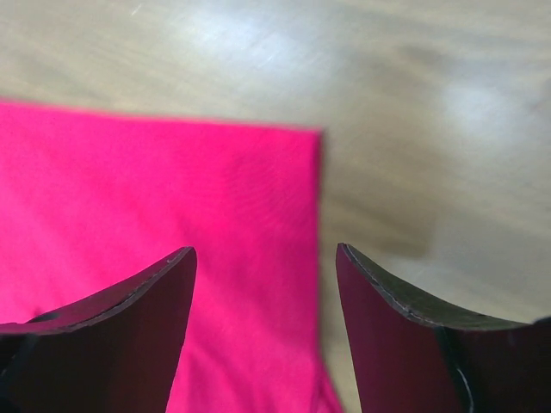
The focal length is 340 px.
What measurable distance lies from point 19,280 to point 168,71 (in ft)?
0.757

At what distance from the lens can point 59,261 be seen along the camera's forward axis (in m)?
0.256

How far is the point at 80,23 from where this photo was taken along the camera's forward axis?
7.76 inches

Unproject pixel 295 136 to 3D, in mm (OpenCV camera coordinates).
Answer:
(9, -37, 173)

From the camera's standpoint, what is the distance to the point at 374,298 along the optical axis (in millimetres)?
92

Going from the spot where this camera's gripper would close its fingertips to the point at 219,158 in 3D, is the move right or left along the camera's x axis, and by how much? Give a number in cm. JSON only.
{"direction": "left", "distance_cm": 2.7}

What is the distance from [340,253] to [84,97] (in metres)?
0.185

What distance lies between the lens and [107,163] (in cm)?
21.3

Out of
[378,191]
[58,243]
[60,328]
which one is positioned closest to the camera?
[60,328]

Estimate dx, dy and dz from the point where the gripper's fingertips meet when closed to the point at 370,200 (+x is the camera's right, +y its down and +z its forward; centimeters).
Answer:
(5.2, -2.4, 2.0)

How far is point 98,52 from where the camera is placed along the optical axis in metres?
0.199

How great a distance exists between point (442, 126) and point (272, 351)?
15.8 cm

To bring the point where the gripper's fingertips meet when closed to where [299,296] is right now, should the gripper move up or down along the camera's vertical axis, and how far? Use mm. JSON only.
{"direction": "down", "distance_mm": 31}

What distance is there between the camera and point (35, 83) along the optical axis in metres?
0.222

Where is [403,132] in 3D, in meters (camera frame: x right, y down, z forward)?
(0.058, -0.035, 0.155)

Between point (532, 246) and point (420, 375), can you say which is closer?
point (420, 375)

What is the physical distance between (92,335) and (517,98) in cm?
16.7

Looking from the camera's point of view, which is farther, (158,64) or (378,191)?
(158,64)

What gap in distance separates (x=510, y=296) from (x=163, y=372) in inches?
6.17

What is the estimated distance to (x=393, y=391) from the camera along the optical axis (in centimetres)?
7.8

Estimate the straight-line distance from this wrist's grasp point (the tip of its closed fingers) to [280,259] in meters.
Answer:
0.044

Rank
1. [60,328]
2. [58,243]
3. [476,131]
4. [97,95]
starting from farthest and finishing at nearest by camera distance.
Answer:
1. [58,243]
2. [97,95]
3. [476,131]
4. [60,328]

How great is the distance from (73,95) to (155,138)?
0.068 meters

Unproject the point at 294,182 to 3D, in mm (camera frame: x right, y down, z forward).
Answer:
(9, -14, 180)

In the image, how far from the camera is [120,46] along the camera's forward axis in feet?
0.631

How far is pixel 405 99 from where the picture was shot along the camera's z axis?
151mm
